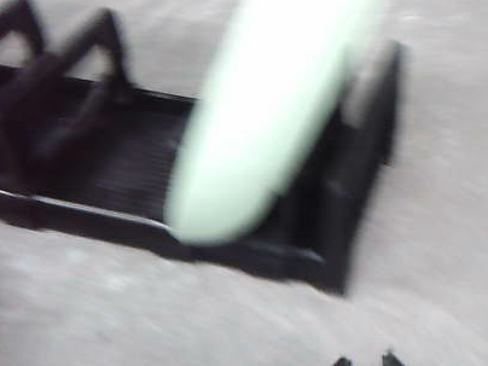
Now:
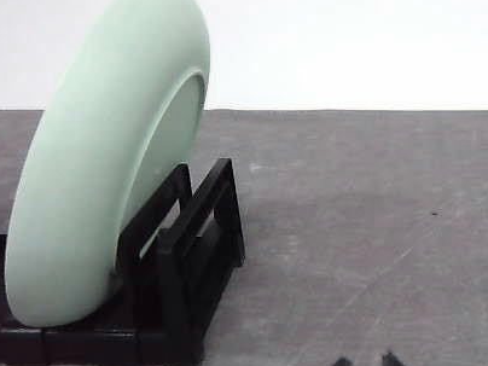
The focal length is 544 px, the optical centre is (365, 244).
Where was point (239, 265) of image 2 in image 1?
[387, 162]
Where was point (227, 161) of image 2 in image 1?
[397, 45]
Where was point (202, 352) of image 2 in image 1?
[347, 273]
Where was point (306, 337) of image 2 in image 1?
[460, 276]
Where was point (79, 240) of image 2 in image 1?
[246, 182]
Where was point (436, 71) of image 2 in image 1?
out of view
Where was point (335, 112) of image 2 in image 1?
out of view
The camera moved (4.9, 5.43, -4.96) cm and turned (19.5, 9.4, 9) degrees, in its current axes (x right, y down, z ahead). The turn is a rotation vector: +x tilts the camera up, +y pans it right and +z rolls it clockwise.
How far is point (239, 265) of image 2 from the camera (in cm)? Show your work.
In image 1: (387, 162)
Lens distortion: small
Without the rotation = (387, 162) rotated by (-19.5, -9.4, -9) degrees = (298, 353)
Parallax in y = 353 - 265 = 88 px
Pixels from centre = 353 - 244 = 109 px
Depth = (focal length · move down - pixels from centre · move ahead) / parallax = (544 · 5.43 - 109 · (-4.96)) / 88 = (2953.92 - (-540.64)) / 88 = 3494.56 / 88 = 39.7 cm
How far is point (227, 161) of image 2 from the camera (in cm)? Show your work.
In image 1: (397, 45)
Lens distortion: small
Without the rotation = (397, 45) rotated by (-19.5, -9.4, -9) degrees = (292, 242)
Parallax in y = 242 - 161 = 81 px
Pixels from centre = 242 - 244 = -2 px
Depth = (focal length · move down - pixels from centre · move ahead) / parallax = (544 · 5.43 - (-2) · (-4.96)) / 81 = (2953.92 - 9.92) / 81 = 2944 / 81 = 36.3 cm
